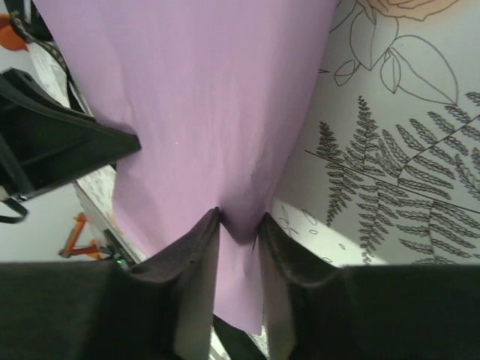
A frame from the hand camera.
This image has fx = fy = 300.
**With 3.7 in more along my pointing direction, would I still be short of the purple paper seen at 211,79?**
No

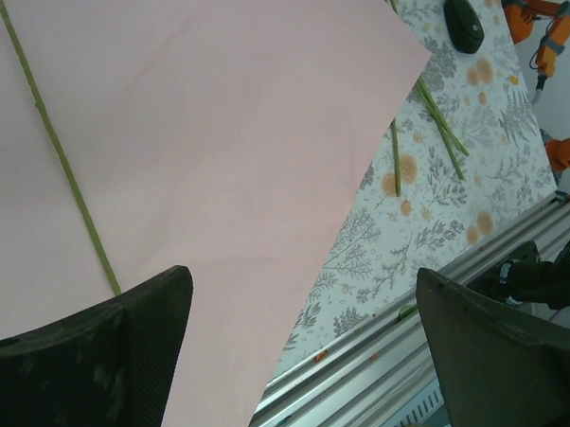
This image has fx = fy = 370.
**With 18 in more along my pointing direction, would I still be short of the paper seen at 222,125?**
No

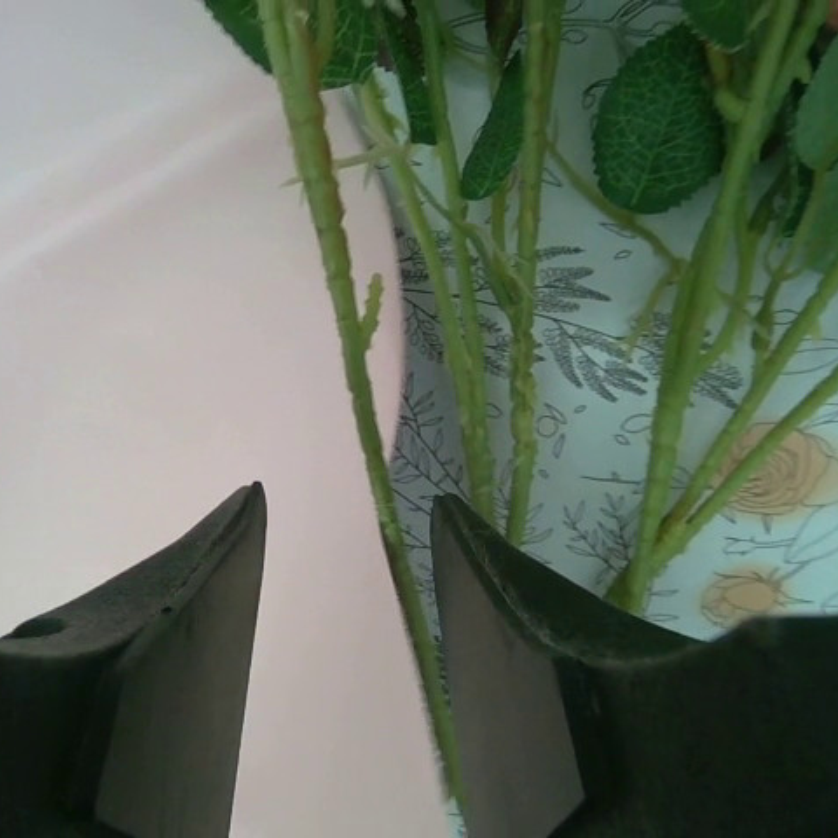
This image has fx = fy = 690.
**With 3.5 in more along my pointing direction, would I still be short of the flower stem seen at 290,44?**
No

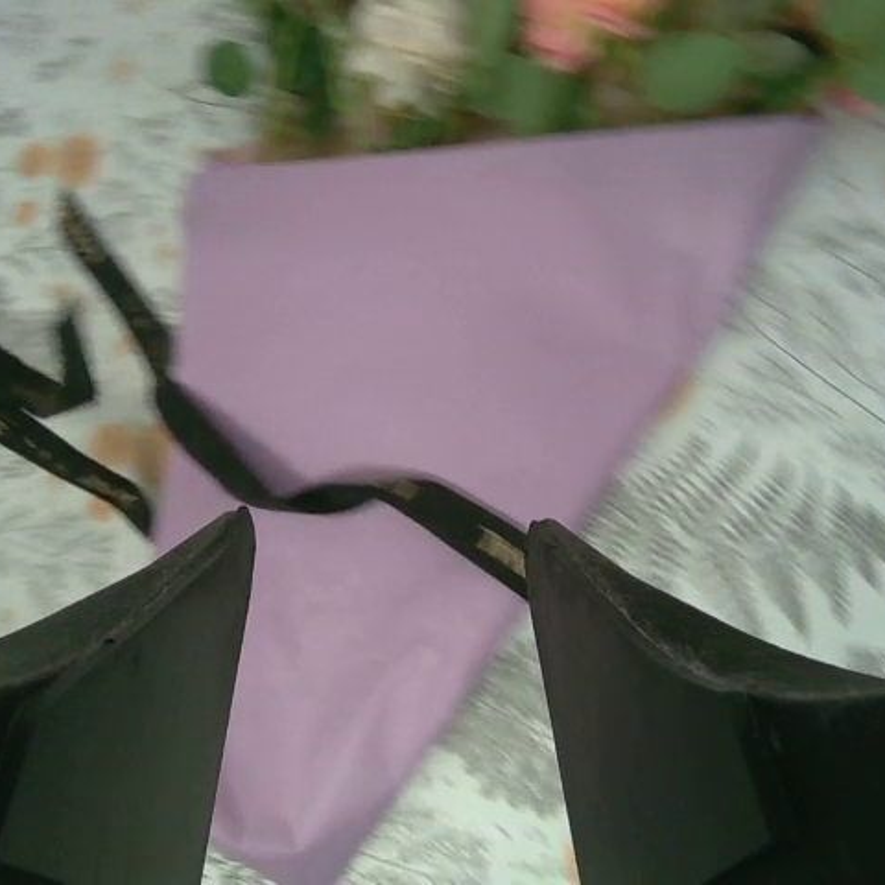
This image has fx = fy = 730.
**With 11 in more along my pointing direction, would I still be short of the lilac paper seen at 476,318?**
No

